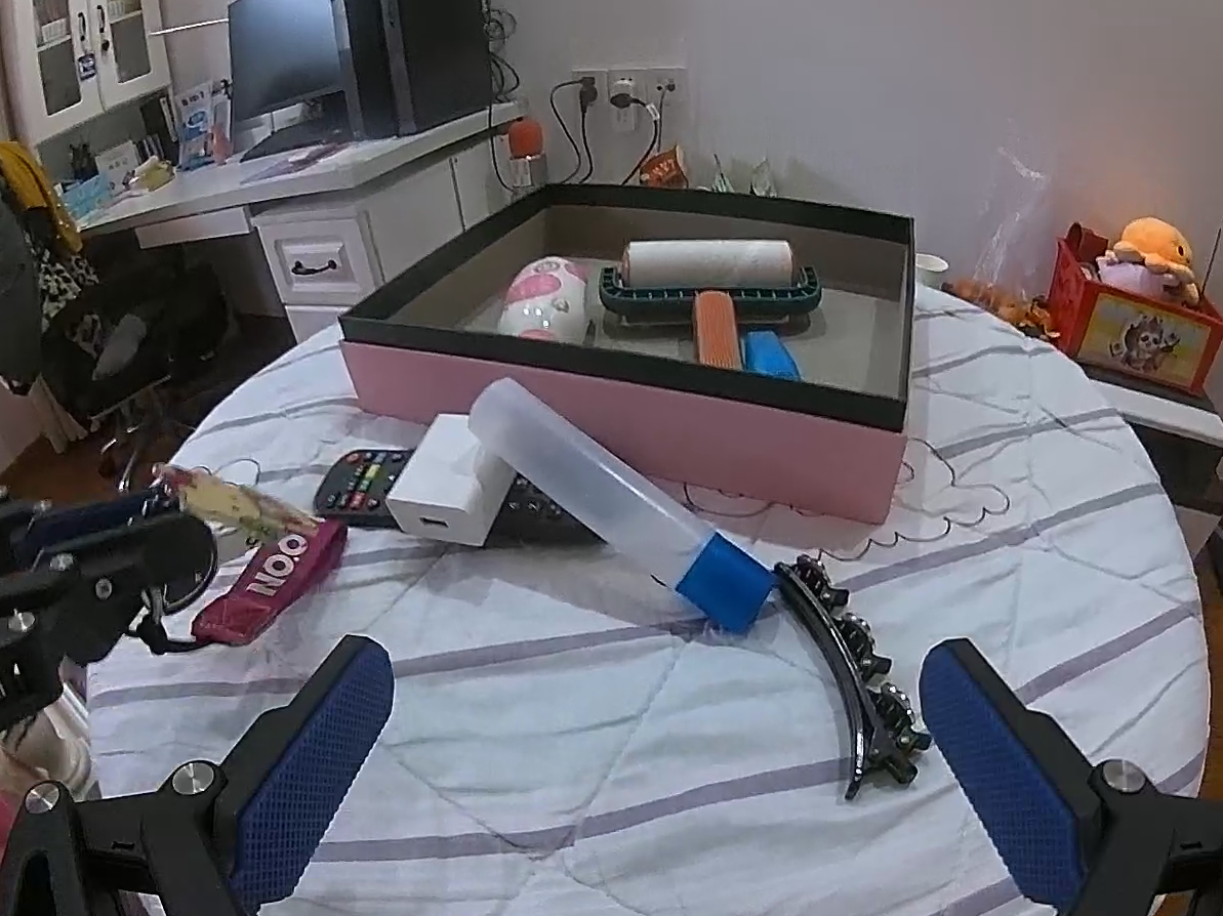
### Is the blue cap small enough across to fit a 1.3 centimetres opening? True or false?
False

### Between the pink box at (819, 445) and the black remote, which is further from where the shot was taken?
The black remote

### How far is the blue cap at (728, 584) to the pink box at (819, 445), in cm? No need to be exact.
About 7 centimetres

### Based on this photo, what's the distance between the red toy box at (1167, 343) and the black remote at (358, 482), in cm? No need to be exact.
About 117 centimetres

